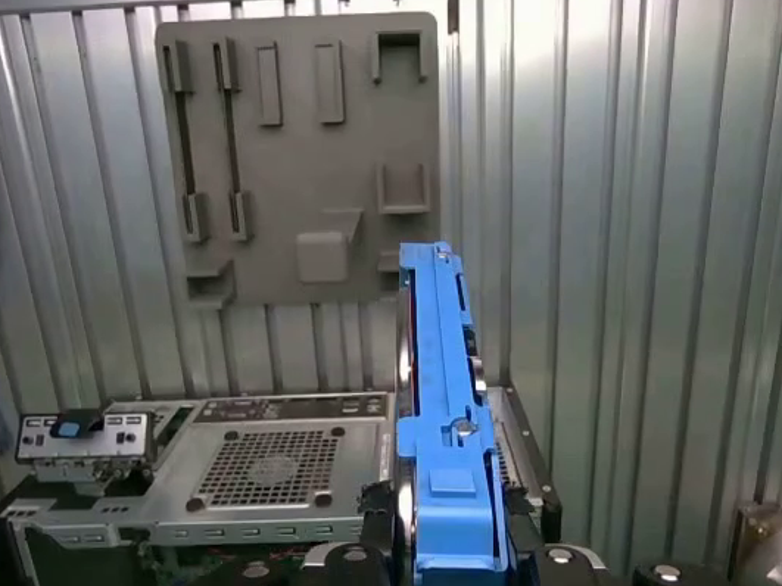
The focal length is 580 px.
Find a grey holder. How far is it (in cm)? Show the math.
Pixel: (302, 119)
Opposite edges: (296, 18), (309, 301)
Apparent span = √((309 − 296)² + (301 − 18)²) = 283 px
Physical span ≈ 21.5 cm
Distance from the camera = focal length × physical span / apparent span = 580 × 21.5 / 283 = 44.1 cm
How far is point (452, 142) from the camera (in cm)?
45.3
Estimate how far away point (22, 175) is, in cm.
46.3
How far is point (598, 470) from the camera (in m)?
0.534
